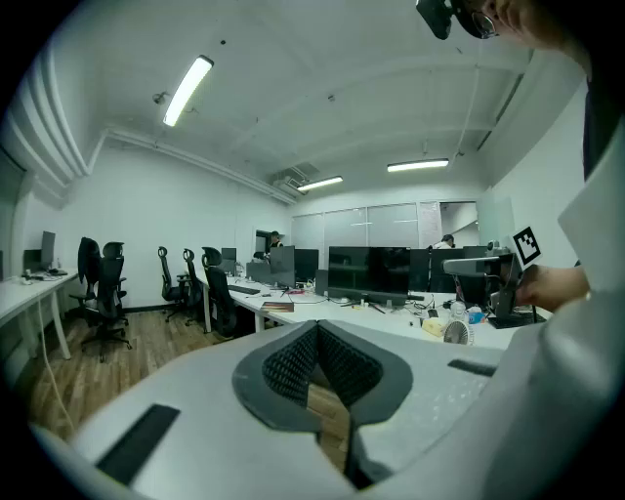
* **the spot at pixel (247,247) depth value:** 11.8 ft
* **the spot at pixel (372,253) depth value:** 3.5 ft
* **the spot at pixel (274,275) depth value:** 5.2 ft
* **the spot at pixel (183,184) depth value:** 7.2 ft
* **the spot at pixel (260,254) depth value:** 10.0 ft
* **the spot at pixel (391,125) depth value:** 7.2 ft
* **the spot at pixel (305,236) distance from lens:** 14.5 ft
